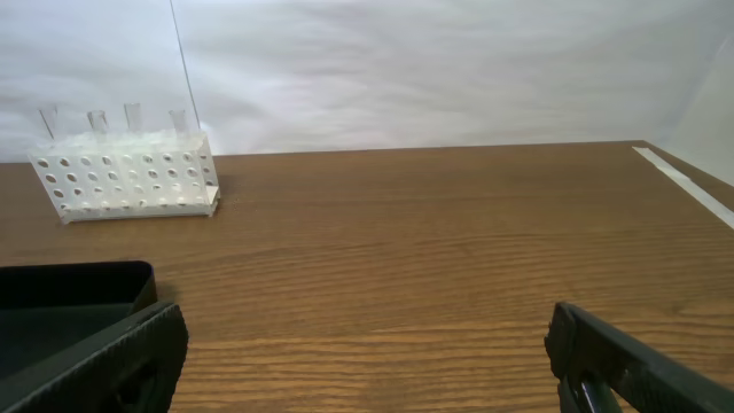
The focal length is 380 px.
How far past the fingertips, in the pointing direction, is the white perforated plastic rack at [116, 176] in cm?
28.3

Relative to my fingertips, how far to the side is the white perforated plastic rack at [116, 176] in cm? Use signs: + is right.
-30.0

